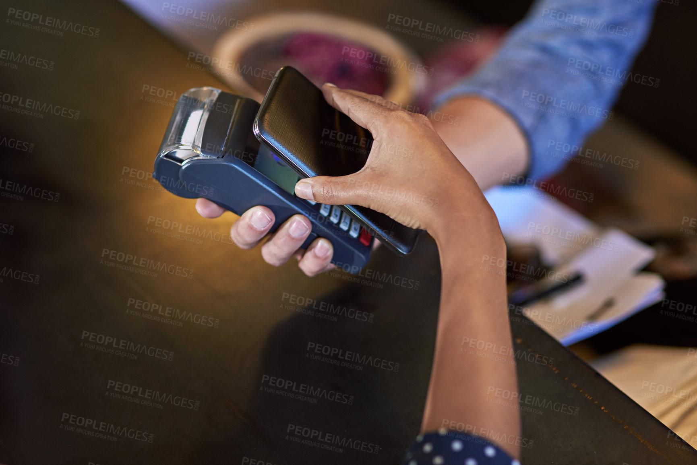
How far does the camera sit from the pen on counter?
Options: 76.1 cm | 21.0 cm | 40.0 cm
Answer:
76.1 cm
